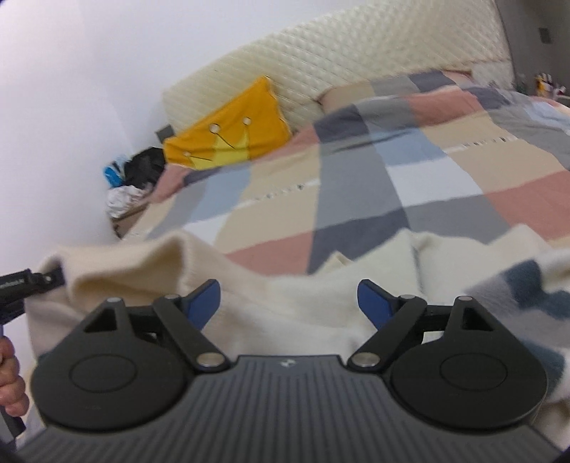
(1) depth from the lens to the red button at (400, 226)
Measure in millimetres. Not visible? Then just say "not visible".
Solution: not visible
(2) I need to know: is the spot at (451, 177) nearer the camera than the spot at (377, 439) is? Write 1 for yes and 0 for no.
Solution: 0
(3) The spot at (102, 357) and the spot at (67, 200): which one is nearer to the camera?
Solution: spot at (102, 357)
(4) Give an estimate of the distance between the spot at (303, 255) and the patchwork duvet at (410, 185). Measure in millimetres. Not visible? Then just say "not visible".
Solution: 255
